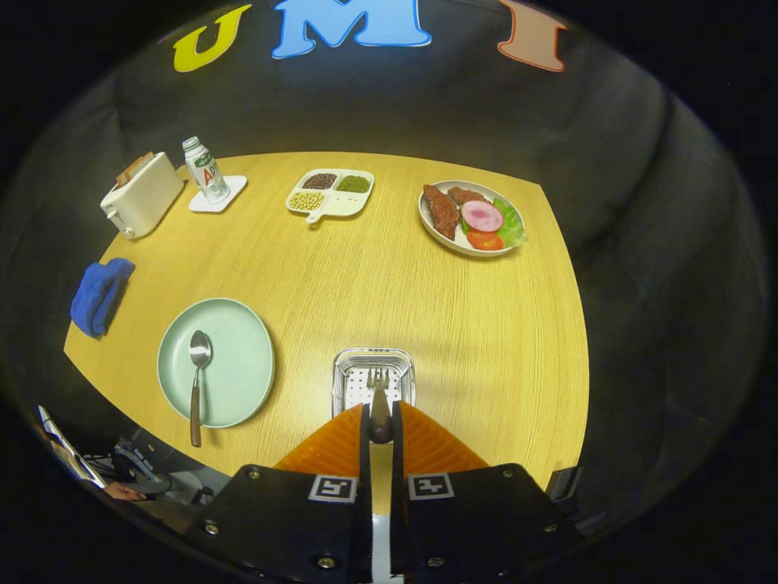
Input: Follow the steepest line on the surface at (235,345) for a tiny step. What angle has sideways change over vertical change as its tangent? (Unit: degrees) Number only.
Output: 84
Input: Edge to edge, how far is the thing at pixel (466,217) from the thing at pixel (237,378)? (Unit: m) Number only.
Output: 0.295
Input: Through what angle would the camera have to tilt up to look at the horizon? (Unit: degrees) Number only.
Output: 60
